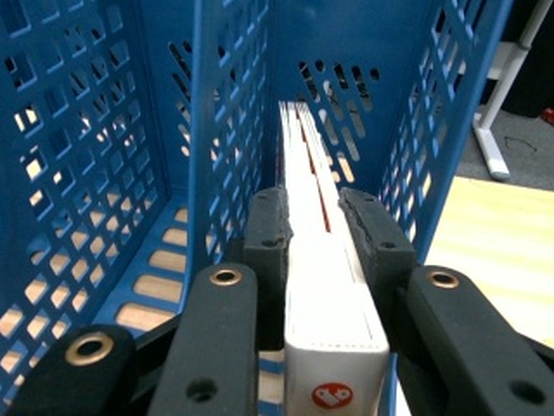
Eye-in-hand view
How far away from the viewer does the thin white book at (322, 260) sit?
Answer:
0.087 m
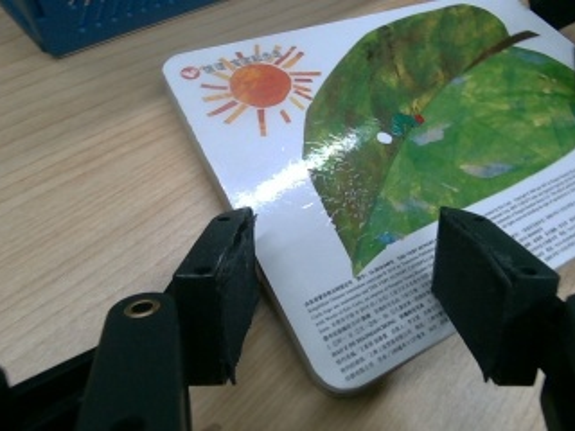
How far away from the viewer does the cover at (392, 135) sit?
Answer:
0.129 m
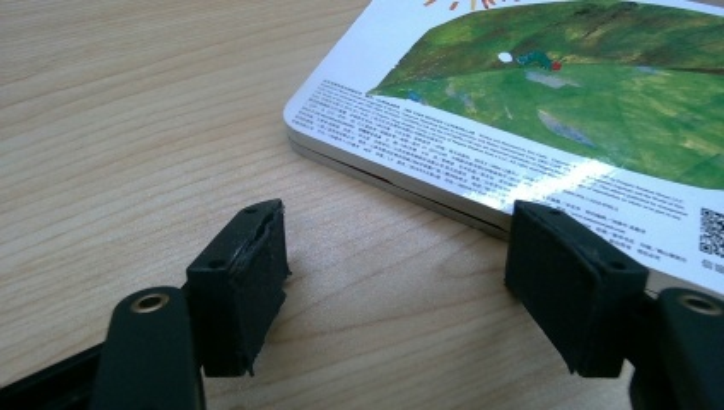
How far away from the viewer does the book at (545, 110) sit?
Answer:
0.127 m
